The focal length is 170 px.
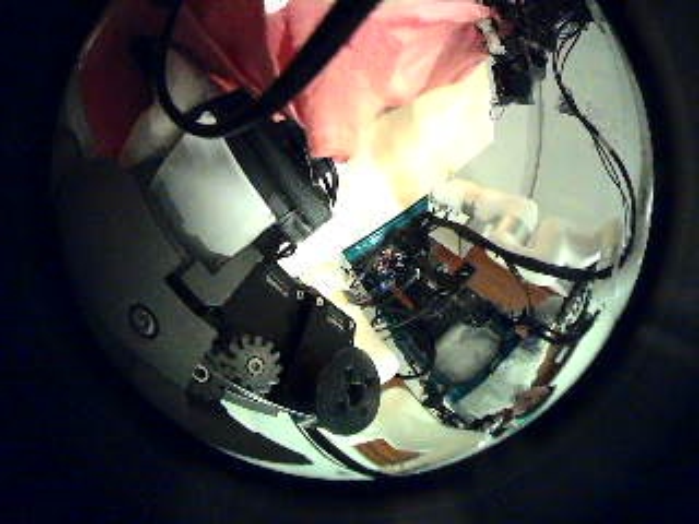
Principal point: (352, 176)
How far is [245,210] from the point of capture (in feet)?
0.856

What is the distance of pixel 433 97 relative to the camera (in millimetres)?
359

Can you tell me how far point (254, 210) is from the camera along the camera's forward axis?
26.8 cm

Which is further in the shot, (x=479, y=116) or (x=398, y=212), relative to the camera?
(x=479, y=116)

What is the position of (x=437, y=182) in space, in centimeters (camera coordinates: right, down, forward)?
(25.2, 1.6, 45.2)

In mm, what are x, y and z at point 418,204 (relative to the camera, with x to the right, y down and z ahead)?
(215, 88, 511)

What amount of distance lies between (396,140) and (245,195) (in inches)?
12.48

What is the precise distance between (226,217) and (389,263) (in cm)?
63.3

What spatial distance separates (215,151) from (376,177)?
311 mm

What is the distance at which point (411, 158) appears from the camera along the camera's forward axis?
38.2cm

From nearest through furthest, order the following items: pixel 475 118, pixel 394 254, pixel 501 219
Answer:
pixel 501 219, pixel 475 118, pixel 394 254

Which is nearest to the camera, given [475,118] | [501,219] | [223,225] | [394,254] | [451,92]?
[223,225]

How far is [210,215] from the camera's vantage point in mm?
234

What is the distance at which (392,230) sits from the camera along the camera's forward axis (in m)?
0.503

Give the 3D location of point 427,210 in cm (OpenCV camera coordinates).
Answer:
(26.2, 11.8, 54.2)

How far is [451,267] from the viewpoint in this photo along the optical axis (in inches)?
52.28

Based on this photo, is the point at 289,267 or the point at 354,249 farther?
the point at 354,249

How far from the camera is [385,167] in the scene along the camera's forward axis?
358 millimetres

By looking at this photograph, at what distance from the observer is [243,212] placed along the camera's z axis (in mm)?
260

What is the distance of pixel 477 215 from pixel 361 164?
0.344m

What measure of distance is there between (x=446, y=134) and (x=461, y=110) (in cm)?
10.5

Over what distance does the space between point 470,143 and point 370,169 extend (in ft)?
1.305

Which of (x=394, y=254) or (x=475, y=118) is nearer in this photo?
(x=475, y=118)
